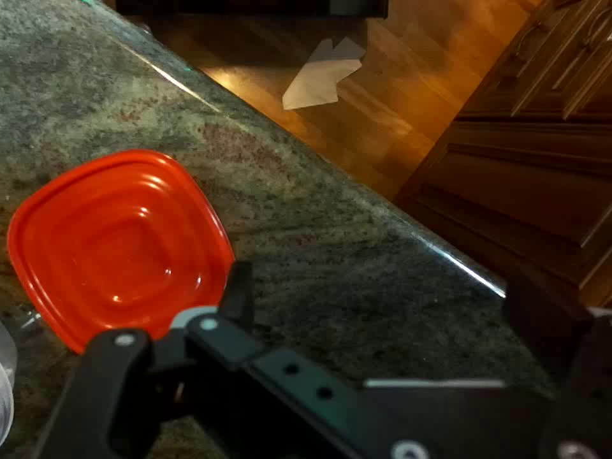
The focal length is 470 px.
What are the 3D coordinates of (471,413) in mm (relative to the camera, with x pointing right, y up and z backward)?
(31, -35, -89)

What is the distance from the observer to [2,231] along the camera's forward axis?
355 millimetres

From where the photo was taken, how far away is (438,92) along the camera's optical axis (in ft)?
4.20

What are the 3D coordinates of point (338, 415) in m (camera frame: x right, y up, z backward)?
(0.005, -0.031, -0.077)

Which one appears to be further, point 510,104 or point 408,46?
point 408,46

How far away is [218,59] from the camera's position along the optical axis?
4.004ft

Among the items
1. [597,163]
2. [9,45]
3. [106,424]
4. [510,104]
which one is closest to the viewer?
[106,424]

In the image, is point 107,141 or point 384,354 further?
point 384,354

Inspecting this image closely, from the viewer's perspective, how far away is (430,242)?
392 mm

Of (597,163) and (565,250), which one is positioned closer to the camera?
(565,250)

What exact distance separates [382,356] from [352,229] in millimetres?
118

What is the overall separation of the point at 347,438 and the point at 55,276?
0.35 m

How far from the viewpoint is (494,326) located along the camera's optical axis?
1.354 feet

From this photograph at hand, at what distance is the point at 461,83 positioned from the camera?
4.189 feet

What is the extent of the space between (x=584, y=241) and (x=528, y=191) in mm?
181

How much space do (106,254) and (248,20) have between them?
3.303 feet

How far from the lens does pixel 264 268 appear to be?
381mm

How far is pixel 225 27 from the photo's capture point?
120.0 centimetres

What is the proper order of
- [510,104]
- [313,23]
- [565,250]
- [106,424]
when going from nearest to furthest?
1. [106,424]
2. [565,250]
3. [510,104]
4. [313,23]

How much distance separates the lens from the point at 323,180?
1.211ft

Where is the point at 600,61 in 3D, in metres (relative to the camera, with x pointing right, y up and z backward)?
(0.473, 0.271, -0.774)

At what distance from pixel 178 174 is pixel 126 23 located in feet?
0.38

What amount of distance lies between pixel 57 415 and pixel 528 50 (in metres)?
1.19
